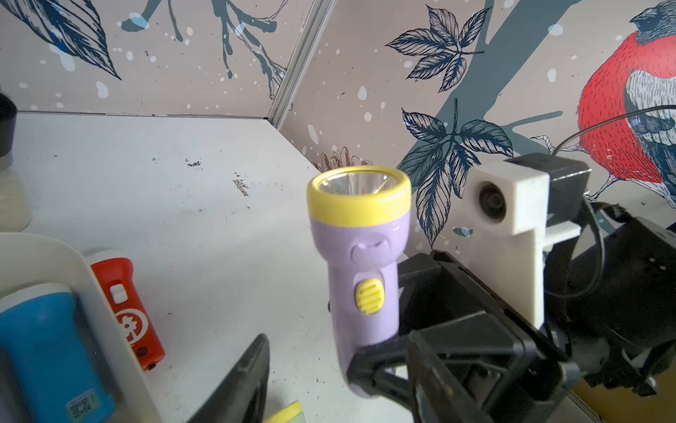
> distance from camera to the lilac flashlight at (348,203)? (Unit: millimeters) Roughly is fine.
85 mm.
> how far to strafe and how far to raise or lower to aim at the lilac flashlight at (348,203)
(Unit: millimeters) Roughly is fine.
Right by 4 mm and up by 50 mm.
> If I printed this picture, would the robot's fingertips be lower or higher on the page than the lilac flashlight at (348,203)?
Lower.
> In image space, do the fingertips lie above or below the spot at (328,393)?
Above.
